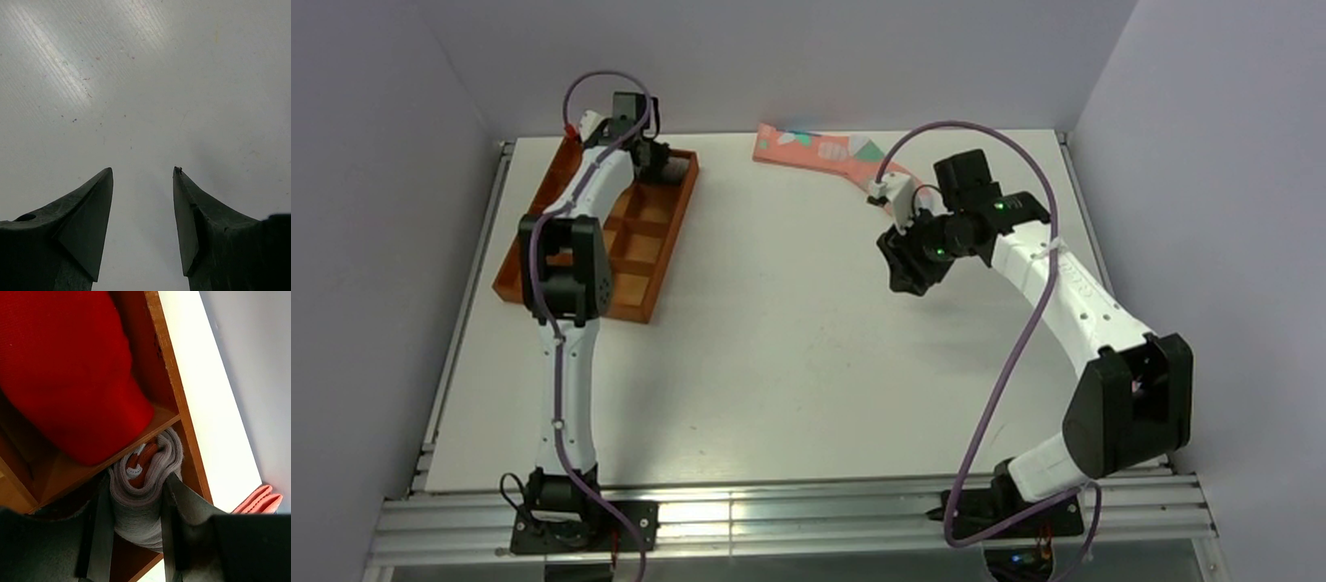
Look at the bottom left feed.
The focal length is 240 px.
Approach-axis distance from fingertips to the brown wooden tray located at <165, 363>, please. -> 1.9 centimeters
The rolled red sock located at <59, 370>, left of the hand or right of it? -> left
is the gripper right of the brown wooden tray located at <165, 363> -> no
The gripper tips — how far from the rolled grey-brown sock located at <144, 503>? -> 3.6 centimeters
